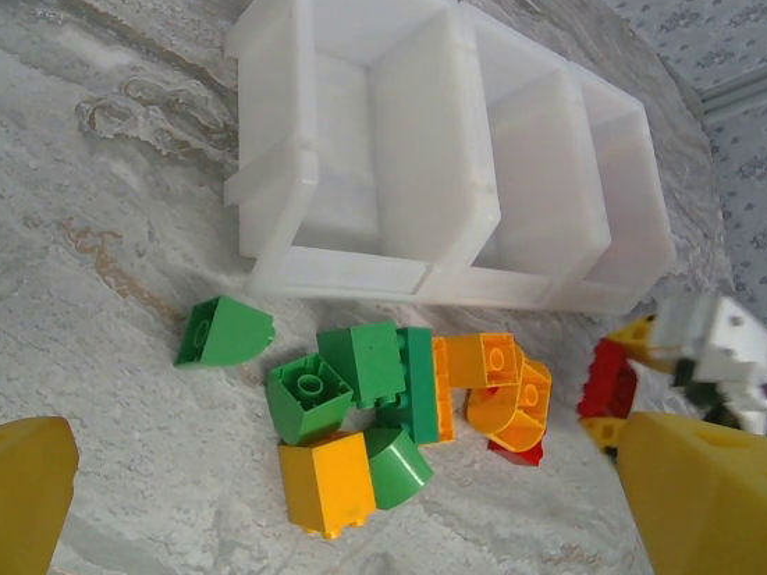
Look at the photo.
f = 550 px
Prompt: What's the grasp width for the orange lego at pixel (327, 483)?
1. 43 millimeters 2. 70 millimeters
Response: 1.

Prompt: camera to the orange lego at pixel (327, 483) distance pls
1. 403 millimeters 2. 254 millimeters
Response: 2.

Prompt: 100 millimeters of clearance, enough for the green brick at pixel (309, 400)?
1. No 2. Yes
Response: 2.

